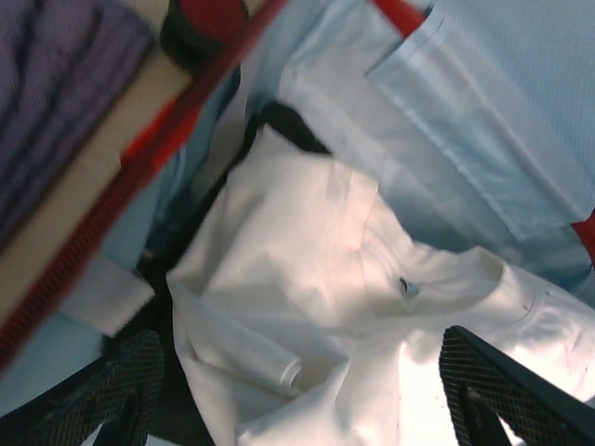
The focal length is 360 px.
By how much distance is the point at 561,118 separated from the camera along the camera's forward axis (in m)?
0.32

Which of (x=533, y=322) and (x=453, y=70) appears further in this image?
(x=453, y=70)

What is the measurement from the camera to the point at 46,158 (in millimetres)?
206

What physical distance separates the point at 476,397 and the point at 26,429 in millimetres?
84

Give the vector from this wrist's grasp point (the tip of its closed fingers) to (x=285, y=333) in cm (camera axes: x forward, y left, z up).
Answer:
(7.3, 0.7, -1.8)

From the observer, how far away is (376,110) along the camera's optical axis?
324mm

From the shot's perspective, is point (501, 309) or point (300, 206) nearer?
point (300, 206)

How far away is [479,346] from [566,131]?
34.1cm

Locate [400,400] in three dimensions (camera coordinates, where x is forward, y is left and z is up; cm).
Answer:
(20.0, -5.6, -9.8)

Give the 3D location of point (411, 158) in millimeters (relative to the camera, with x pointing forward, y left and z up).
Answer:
(354, -109, 63)

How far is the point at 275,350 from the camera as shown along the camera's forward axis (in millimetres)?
149

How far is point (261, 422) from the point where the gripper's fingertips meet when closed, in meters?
0.05

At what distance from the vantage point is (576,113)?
1.024ft

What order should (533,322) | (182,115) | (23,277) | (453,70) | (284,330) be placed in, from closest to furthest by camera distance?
(182,115), (284,330), (23,277), (533,322), (453,70)

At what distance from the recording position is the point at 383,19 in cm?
26.6

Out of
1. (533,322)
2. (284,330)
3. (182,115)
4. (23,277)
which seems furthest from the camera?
(533,322)

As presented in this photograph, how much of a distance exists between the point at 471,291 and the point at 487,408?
20.8cm

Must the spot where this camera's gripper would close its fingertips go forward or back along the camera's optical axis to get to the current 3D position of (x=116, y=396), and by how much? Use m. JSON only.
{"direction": "back", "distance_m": 0.022}

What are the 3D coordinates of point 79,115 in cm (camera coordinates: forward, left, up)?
(22.2, 13.6, 6.7)

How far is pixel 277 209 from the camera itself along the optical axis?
0.19 m

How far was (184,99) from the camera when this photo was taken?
13.6 cm

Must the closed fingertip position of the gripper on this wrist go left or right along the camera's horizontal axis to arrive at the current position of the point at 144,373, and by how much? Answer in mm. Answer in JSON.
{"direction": "left", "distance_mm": 37}

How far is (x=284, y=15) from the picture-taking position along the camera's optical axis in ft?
0.72

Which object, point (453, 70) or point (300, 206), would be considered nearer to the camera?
point (300, 206)

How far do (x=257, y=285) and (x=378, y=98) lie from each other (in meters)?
0.21

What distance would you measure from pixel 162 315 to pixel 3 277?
0.09 metres
